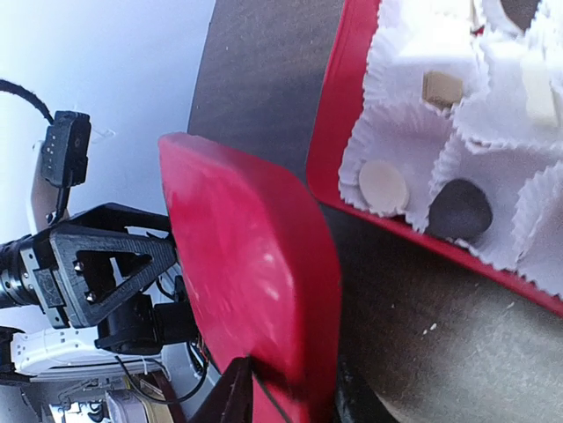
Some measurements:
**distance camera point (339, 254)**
It's about 8.8 in away.

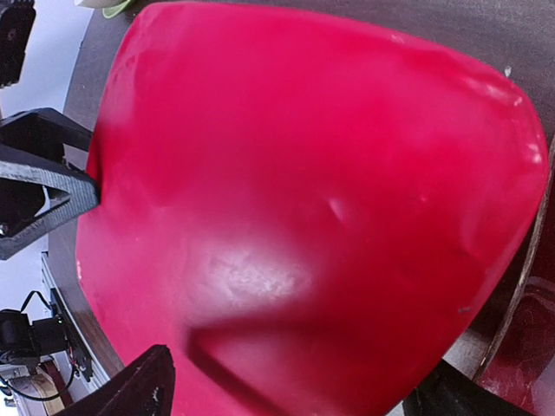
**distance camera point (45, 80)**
It's about 15.2 in away.

